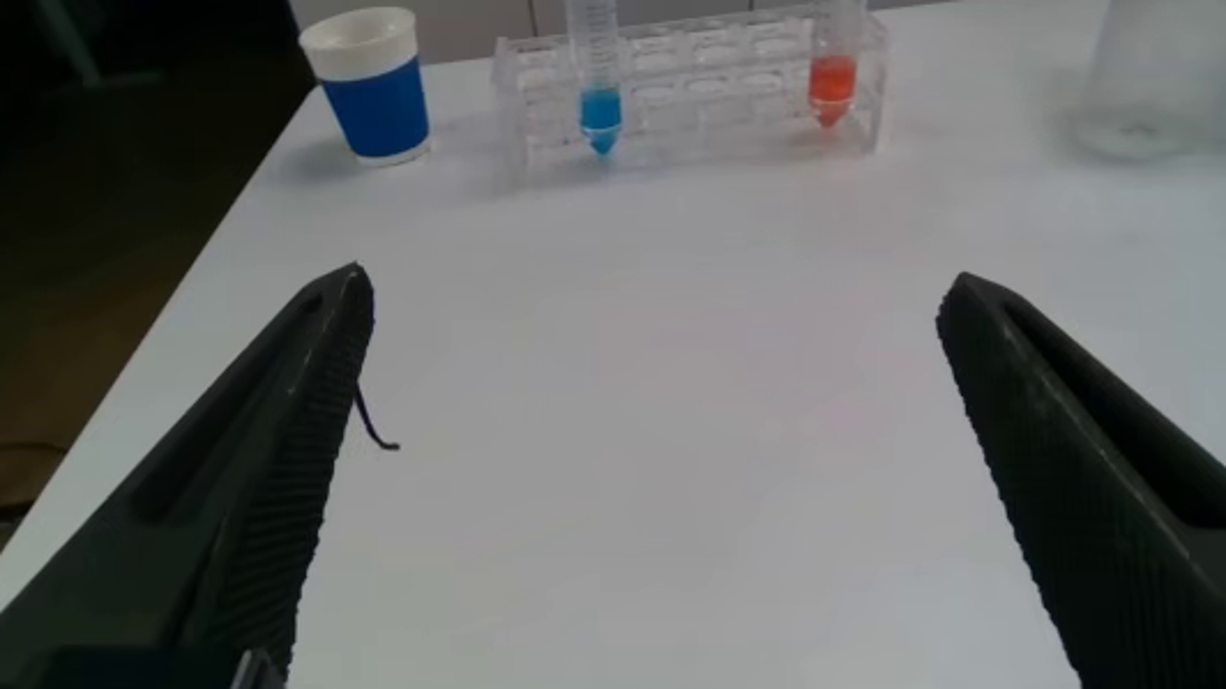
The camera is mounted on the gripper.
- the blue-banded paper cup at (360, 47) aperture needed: 0.06 meters
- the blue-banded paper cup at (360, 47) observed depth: 0.47 meters
